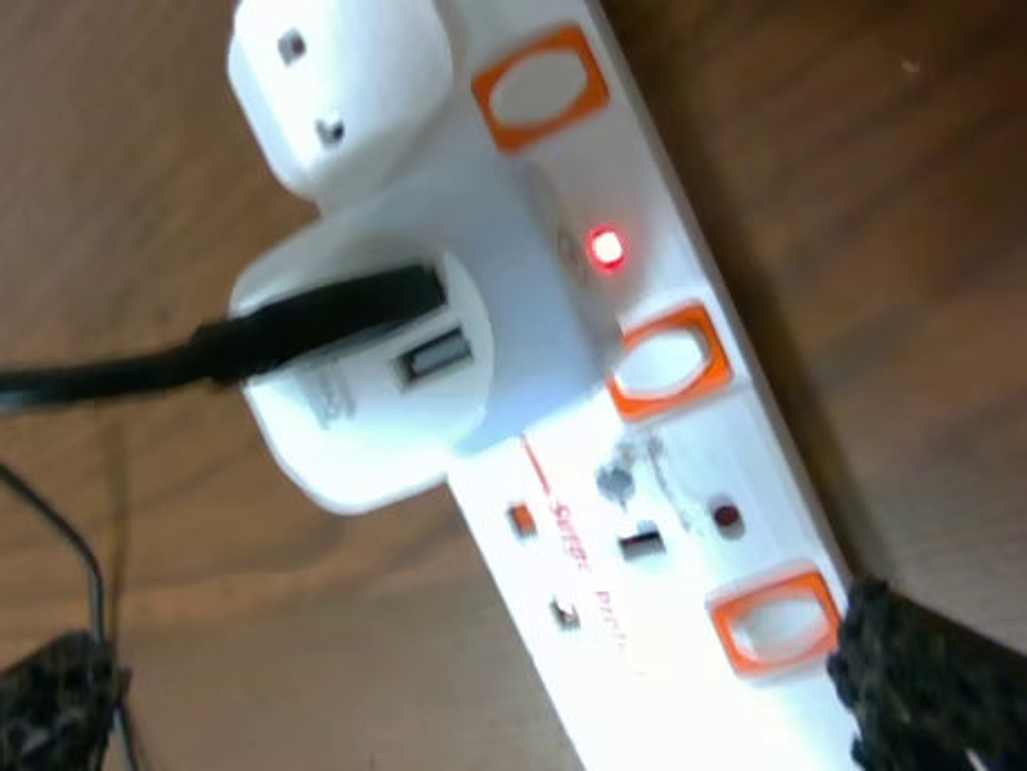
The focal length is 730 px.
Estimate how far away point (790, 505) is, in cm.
13.1
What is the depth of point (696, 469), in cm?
13.3
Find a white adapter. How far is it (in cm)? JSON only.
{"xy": [395, 404], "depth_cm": 11.7}
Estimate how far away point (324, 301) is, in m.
0.09
